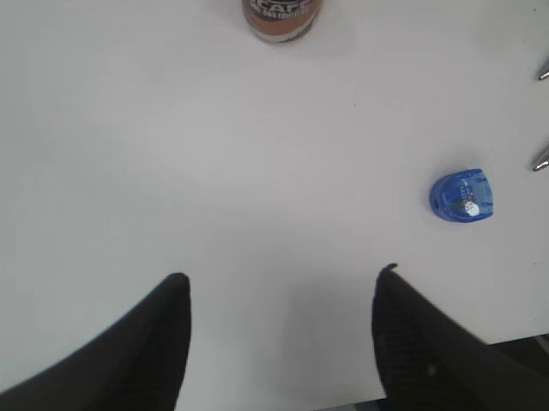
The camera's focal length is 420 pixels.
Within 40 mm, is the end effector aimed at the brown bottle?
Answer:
nope
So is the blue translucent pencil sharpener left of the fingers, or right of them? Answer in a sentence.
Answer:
Horizontally, the blue translucent pencil sharpener is offset from the gripper to the right.
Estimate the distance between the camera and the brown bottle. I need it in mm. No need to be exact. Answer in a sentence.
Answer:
Measured from the camera, the brown bottle is 274 mm away.
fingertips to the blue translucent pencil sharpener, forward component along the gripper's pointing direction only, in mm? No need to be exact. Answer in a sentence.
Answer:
In the gripper's forward direction, the gap from the tips to the blue translucent pencil sharpener measures 176 mm.
